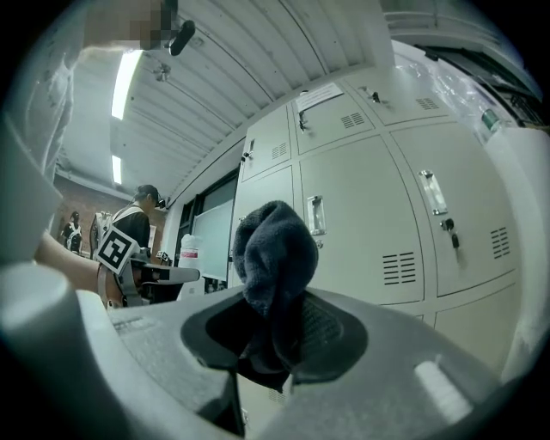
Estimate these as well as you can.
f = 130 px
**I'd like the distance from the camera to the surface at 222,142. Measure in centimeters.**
About 196.4 centimeters.

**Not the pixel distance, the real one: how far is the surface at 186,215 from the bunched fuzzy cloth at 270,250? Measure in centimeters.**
About 415.8 centimeters.

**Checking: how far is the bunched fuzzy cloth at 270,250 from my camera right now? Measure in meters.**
About 0.078 meters.

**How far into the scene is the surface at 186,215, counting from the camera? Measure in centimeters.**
About 333.1 centimeters.

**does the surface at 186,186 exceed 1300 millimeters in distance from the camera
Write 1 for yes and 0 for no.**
1

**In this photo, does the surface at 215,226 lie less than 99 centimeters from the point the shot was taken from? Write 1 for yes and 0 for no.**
0

